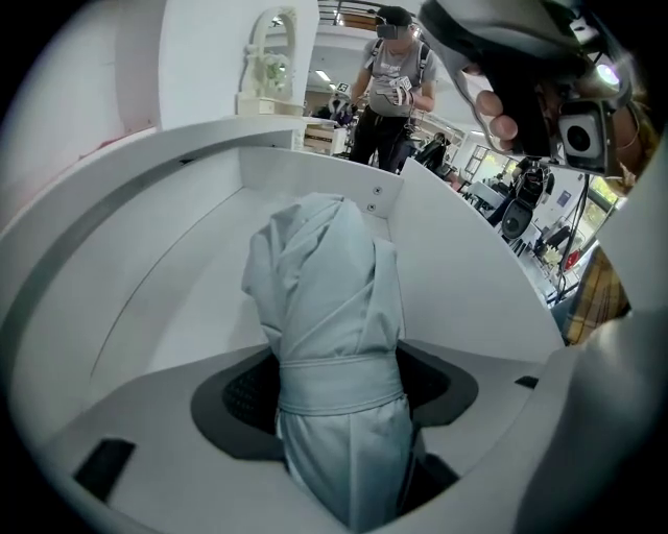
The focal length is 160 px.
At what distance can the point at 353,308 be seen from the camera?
78mm

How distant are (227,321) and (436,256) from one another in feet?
0.642

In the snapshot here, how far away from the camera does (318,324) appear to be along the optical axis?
75mm

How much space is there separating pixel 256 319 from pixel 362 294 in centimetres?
10.0

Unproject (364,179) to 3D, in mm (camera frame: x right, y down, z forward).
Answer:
(50, -141, 237)

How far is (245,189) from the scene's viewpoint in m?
0.263

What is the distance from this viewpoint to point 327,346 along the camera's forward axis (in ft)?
0.238

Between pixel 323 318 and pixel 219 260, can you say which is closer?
pixel 323 318

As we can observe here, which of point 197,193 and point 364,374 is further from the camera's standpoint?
point 197,193

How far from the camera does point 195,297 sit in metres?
0.123

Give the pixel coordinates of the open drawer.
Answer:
(158, 276)

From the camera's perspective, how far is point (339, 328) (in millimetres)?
75

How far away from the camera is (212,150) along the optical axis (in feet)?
0.525

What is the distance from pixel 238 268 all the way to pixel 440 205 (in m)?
0.216

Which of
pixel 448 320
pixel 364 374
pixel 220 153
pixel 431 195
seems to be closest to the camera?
pixel 364 374

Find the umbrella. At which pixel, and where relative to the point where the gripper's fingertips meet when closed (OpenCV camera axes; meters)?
[325,313], offset (-0.013, -0.030, -0.033)

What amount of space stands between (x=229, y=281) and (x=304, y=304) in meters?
0.113

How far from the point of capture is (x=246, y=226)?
19.8 cm

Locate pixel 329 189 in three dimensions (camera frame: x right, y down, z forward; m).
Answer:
(-0.009, -0.132, 0.256)
